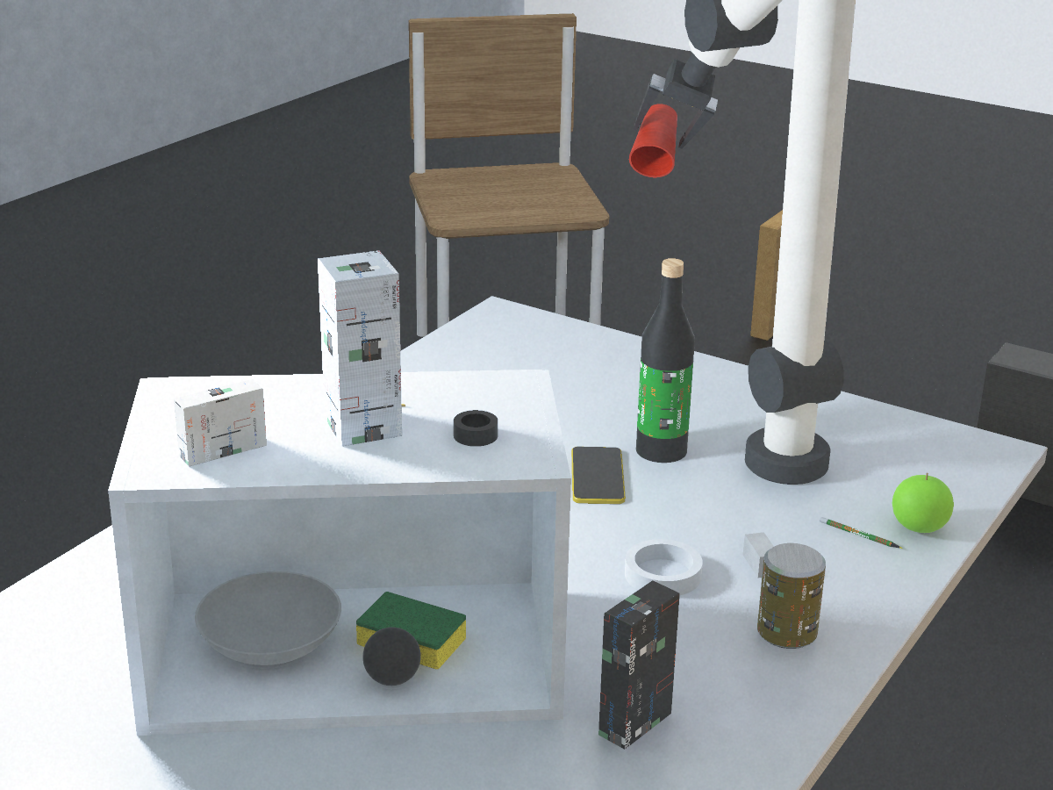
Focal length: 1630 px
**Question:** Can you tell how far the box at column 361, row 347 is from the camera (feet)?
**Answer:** 5.7 feet

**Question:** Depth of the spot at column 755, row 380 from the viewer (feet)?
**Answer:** 7.6 feet

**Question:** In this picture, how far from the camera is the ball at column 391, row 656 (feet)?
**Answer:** 6.1 feet

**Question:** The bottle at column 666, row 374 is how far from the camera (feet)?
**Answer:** 7.6 feet

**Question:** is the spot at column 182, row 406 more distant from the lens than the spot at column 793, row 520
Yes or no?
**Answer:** no

